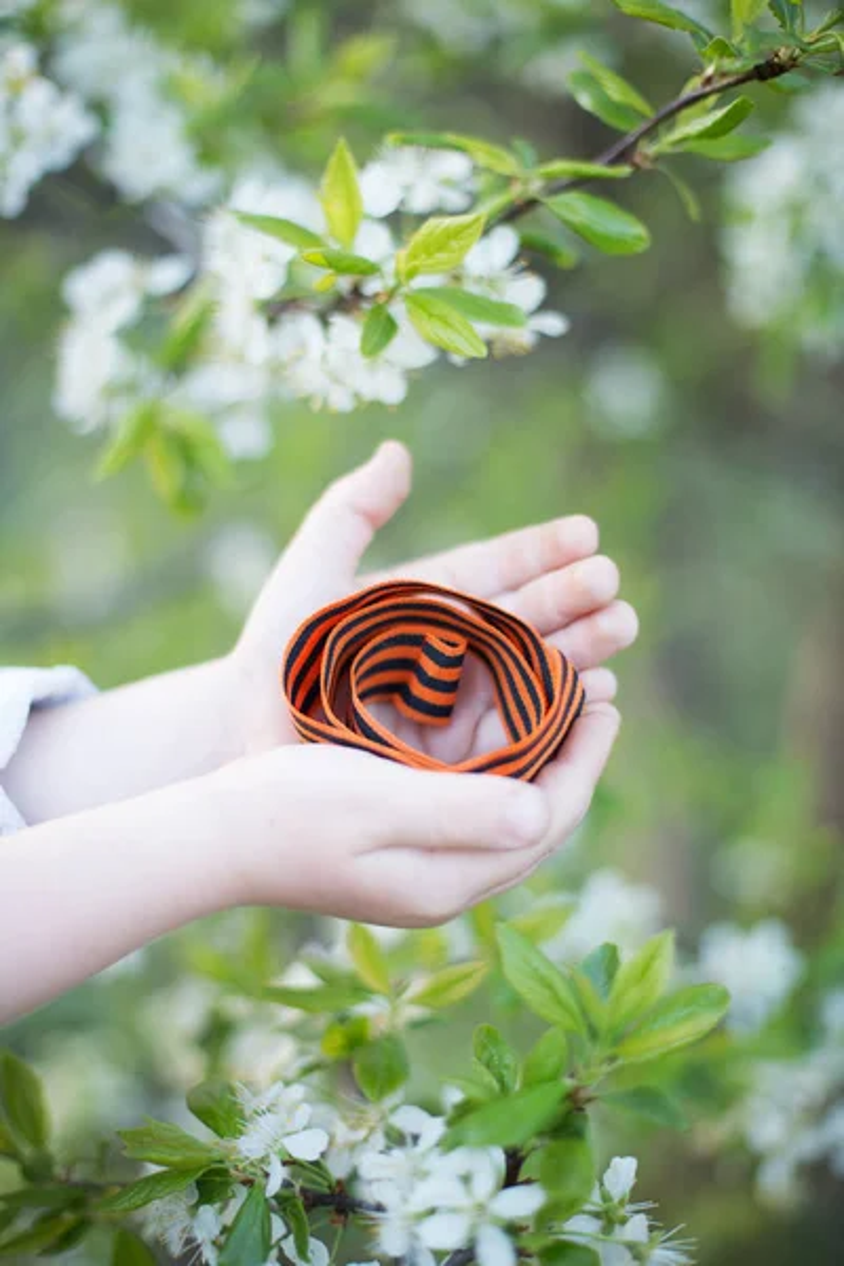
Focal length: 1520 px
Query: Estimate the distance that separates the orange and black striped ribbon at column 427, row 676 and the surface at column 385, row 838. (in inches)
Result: 3.8in
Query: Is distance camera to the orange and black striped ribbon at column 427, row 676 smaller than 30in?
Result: yep
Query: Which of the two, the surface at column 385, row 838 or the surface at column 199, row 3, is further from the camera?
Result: the surface at column 199, row 3
